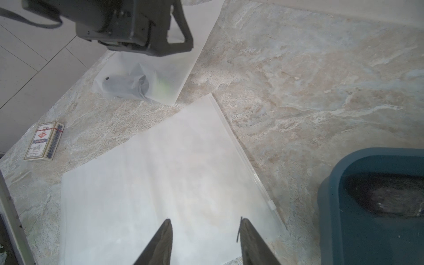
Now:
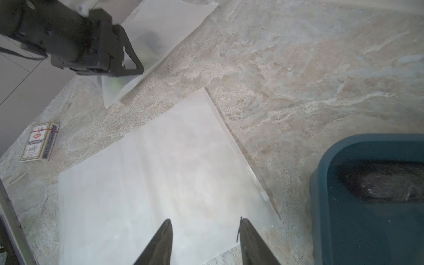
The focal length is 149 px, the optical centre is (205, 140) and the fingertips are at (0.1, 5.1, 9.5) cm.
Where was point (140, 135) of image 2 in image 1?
[146, 138]
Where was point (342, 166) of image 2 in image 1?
[352, 178]
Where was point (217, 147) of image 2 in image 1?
[223, 153]
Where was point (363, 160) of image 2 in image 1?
[373, 173]
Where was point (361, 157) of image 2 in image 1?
[372, 170]
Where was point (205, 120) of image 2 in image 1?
[212, 126]
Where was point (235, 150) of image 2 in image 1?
[242, 157]
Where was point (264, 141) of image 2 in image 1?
[271, 149]
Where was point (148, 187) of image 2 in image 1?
[152, 191]
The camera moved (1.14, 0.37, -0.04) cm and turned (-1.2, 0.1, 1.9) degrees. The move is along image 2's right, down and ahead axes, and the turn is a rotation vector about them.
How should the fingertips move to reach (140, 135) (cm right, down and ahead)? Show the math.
In image 1: (146, 138)
Lens distortion: small
Corrected for the turn = (146, 138) rotated by (1.2, -0.1, -1.9) degrees = (146, 137)
Disparity in x = 146 - 140 = 6 px, too small to triangulate
Estimated depth ≈ 31.3 cm
Right of the camera ≈ -13.7 cm
Down from the camera ≈ -0.9 cm
From the fingertips = (right, down, depth) - fingertips = (-13.7, -0.9, 31.3) - (0.1, 5.1, 9.5) = (-13.8, -6.0, 21.8) cm
Between the fingers? no
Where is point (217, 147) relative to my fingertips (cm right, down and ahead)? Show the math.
In image 1: (223, 153)
Lens distortion: small
Corrected for the turn = (223, 153) rotated by (1.2, -0.1, -1.9) degrees = (223, 149)
Disparity in x = 223 - 217 = 6 px, too small to triangulate
Estimated depth ≈ 26.2 cm
Right of the camera = (x - centre x) * depth / focal length = (217 - 205) * 26.2 / 149 = 2.1 cm
Down from the camera = (y - centre y) * depth / focal length = (147 - 140) * 26.2 / 149 = 1.2 cm
From the fingertips = (right, down, depth) - fingertips = (2.1, 1.2, 26.2) - (0.1, 5.1, 9.5) = (2.0, -3.9, 16.7) cm
Between the fingers? no
